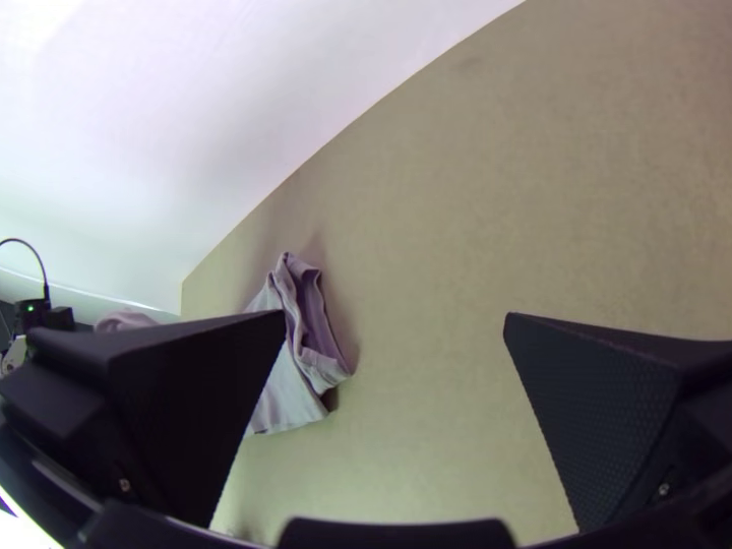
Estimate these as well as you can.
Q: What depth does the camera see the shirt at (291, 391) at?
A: 399 millimetres
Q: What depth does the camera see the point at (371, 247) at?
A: 359 millimetres
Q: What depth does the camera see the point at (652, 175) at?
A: 169 millimetres
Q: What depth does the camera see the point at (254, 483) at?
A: 475 millimetres
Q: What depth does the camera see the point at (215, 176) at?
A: 530 millimetres
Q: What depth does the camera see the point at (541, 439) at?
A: 204 millimetres
